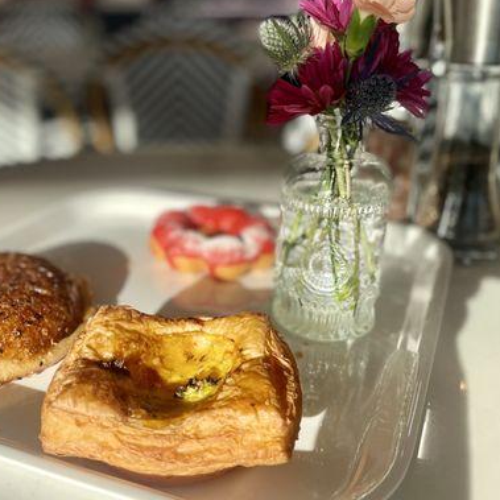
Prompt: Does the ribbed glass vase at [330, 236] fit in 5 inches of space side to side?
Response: yes

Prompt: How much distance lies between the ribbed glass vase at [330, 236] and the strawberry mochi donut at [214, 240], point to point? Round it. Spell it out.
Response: four inches

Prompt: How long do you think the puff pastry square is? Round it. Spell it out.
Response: four inches

